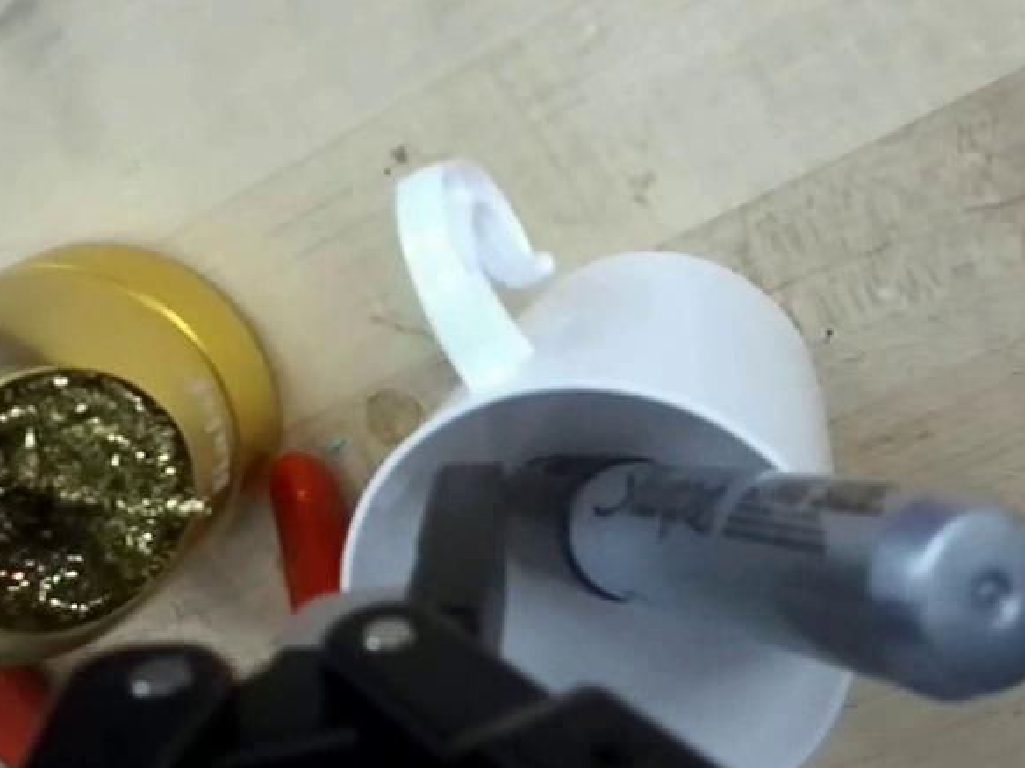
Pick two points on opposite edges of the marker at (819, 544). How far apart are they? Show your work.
True size ≈ 1.9 cm
Endpoints: (795, 652), (834, 478)
Size in the image = √((834 − 795)² + (652 − 478)²) = 178 px
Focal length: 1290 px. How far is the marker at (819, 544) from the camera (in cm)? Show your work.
Distance = focal length × true size ÷ size in the image = 1290 × 1.9 ÷ 178 = 13.8 cm
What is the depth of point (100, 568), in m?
0.222
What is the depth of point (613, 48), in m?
0.234
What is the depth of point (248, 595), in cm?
28.3
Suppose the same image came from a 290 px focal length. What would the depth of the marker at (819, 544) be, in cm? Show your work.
Distance = focal length × true size ÷ size in the image = 290 × 1.9 ÷ 178 = 3.1 cm
